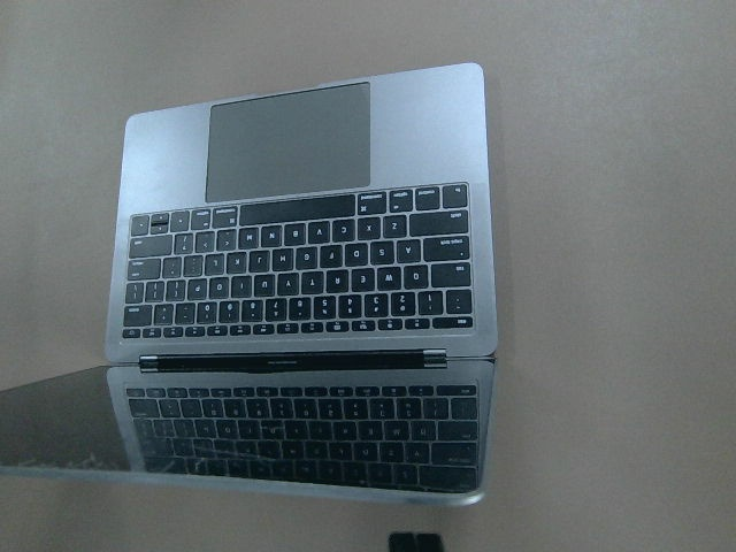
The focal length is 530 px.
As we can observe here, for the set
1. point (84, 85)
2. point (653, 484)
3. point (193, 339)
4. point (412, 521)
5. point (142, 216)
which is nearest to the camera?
point (653, 484)

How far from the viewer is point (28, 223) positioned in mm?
480

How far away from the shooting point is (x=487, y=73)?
1.287 feet

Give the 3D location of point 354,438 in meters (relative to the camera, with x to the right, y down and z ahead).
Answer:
(-0.006, 0.067, 0.216)

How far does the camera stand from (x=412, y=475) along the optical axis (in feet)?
0.59

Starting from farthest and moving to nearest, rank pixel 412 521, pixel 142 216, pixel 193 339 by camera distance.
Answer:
pixel 142 216
pixel 193 339
pixel 412 521

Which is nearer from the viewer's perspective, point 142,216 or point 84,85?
point 142,216

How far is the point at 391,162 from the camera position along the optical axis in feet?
1.28

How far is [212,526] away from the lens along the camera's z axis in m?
0.38

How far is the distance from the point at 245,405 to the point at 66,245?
285mm

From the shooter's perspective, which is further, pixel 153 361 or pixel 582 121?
pixel 153 361

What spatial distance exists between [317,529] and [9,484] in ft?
0.88

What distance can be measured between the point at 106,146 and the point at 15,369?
0.21m

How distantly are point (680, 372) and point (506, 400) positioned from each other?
0.345 ft

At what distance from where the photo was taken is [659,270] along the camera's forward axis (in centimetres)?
33.7

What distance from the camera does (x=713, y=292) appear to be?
0.33 meters

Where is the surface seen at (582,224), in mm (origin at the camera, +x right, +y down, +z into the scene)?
(142, -33, 354)

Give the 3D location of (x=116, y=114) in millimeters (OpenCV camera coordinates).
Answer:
(-227, -144, 477)

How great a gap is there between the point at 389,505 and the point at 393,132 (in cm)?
26.3

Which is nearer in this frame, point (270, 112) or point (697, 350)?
point (697, 350)

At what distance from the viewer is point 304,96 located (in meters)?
0.42

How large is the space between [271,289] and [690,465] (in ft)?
0.96

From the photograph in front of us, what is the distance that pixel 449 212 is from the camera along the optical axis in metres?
0.37
